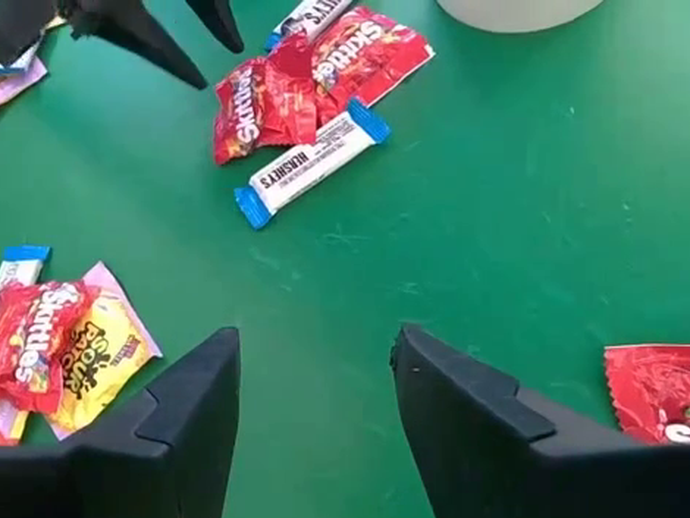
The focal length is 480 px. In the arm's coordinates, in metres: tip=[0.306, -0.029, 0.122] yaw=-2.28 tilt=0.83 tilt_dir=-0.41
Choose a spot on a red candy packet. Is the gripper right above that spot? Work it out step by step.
Red candy packet: at (671, 380)
Where the gripper would land: (386, 416)
Offset right in the image ≈ 0.115 m
Offset up in the image ≈ 0.009 m
Image right, in the arm's axes = (cos(yaw), sin(yaw)) = (cos(-2.28), sin(-2.28)) = (-0.651, -0.759)
Image up, in the arm's axes = (-sin(yaw), cos(yaw)) = (0.759, -0.651)
Move = offset right * image right + offset up * image up = 0.115 * (-0.651, -0.759) + 0.009 * (0.759, -0.651) = (-0.068, -0.093) m
Target = tip + move = (0.306, -0.029) + (-0.068, -0.093) = (0.238, -0.122) m
Length of the move = sqrt((-0.068)^2 + (-0.093)^2) = 0.115 m
Lined up (within 0.02 m)? 0.115 >= 0.02, so no
